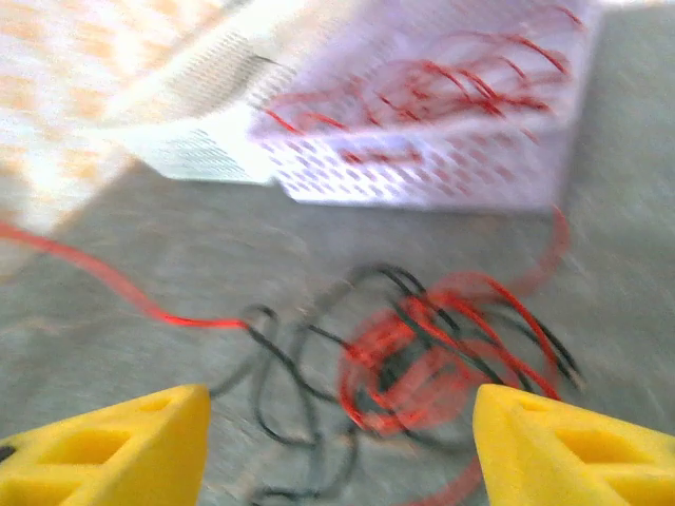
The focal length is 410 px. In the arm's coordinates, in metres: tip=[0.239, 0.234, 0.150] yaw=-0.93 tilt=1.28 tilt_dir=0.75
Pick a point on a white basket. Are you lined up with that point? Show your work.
White basket: pixel (475, 162)
Going straight down, the gripper lands: below the picture
Gap right in the picture ≈ 0.061 m
Gap up in the picture ≈ 0.193 m
Picture right, in the arm's axes = (cos(yaw), sin(yaw)) = (cos(-0.93), sin(-0.93)) = (0.598, -0.802)
Picture up, in the arm's axes = (-sin(yaw), cos(yaw)) = (0.802, 0.598)
Move = gap right × picture right + gap up × picture up = 0.061 × (0.598, -0.802) + 0.193 × (0.802, 0.598) = (0.191, 0.066) m
New position = tip + move = (0.239, 0.234) + (0.191, 0.066) = (0.430, 0.300) m
Length of the move = √(0.191² + 0.066²) = 0.202 m
Lined up (within 0.02 m)? 0.202 ≥ 0.02, so no
